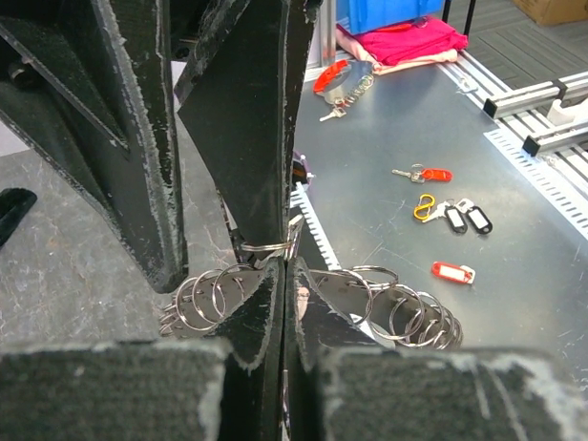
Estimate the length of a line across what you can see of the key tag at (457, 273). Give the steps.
Real span ≈ 5.3 cm
Edges: (432, 269), (473, 276)
Span in the image = √((473 − 432)² + (276 − 269)²) = 42 px
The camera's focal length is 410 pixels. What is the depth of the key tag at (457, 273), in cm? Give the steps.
Distance = focal length × real span ÷ span in the image = 410 × 5.3 ÷ 42 = 51.7 cm
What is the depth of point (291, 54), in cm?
12.4
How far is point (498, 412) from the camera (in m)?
0.030
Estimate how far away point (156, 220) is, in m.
0.102
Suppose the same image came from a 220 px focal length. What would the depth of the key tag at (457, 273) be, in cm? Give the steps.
Distance = focal length × real span ÷ span in the image = 220 × 5.3 ÷ 42 = 27.8 cm
